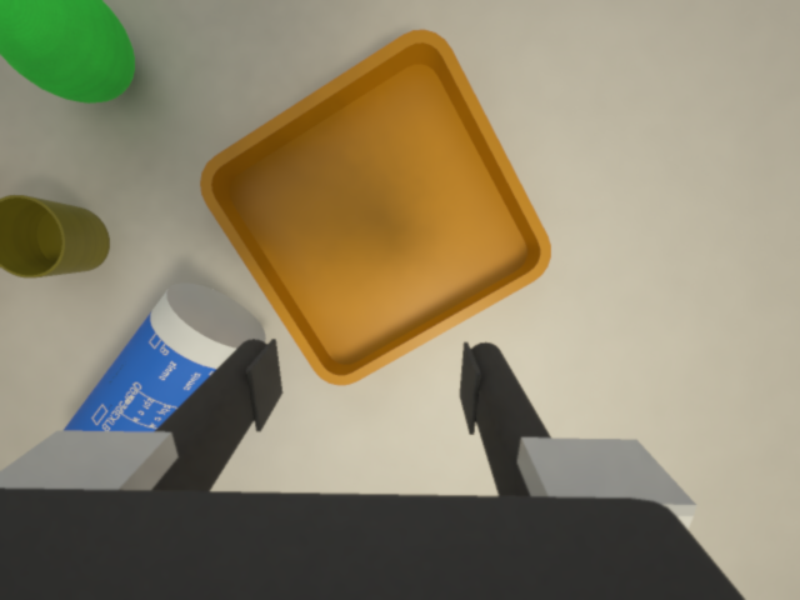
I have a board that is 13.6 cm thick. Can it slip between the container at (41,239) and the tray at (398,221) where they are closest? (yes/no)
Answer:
no
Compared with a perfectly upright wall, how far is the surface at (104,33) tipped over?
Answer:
15 deg
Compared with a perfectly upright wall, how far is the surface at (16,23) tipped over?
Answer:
69 deg
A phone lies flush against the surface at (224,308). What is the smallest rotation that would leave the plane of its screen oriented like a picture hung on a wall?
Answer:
0 deg
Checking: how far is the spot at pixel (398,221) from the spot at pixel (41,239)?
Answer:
22.6 cm
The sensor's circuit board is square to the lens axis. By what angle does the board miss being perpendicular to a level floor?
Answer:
82 deg
